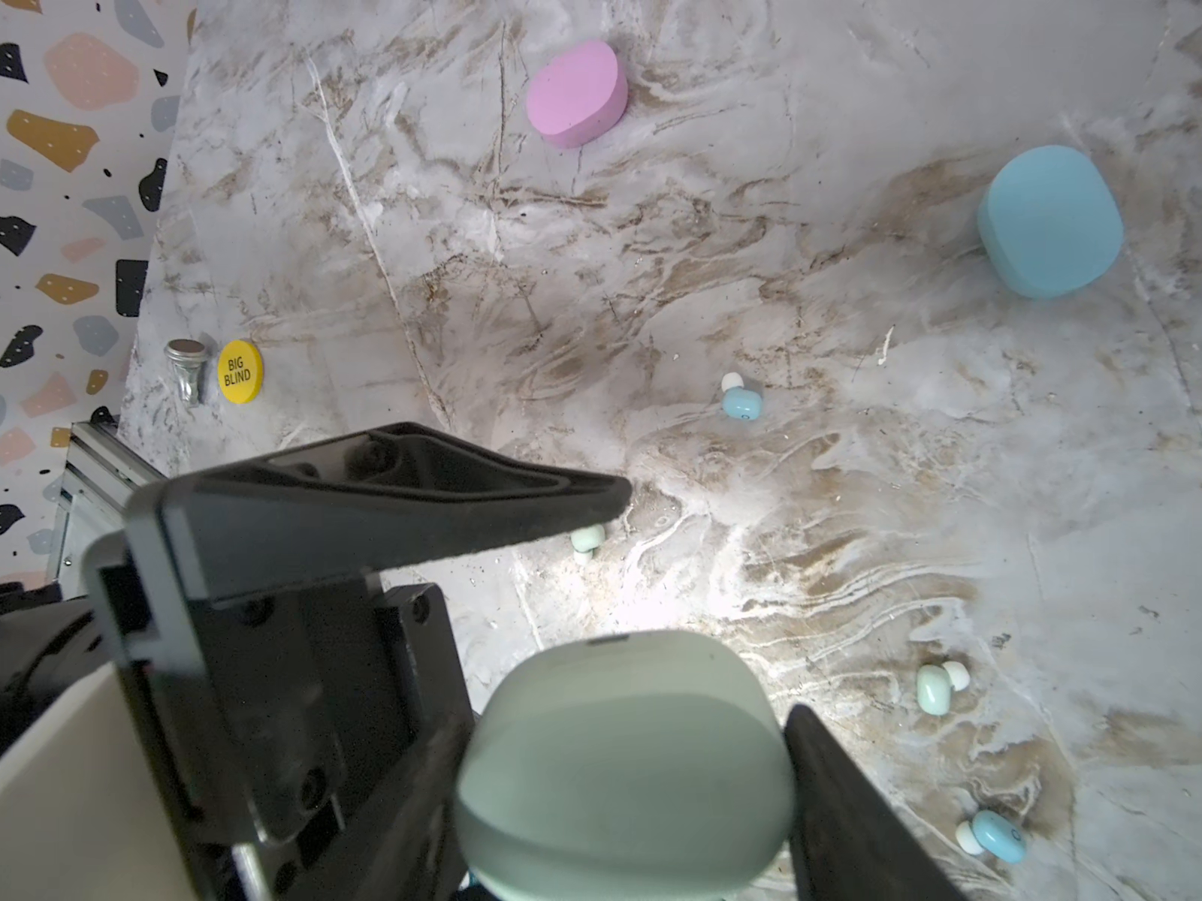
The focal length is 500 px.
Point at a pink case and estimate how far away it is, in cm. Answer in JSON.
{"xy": [577, 94], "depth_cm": 28.8}
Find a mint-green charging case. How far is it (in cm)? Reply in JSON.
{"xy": [622, 768], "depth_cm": 8.2}
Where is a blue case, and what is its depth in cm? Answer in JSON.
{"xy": [1050, 222], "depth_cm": 21.4}
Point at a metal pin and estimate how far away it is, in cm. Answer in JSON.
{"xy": [184, 359], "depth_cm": 43.0}
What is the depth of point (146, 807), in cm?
9.7
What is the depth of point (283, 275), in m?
0.411
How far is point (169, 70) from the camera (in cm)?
48.7
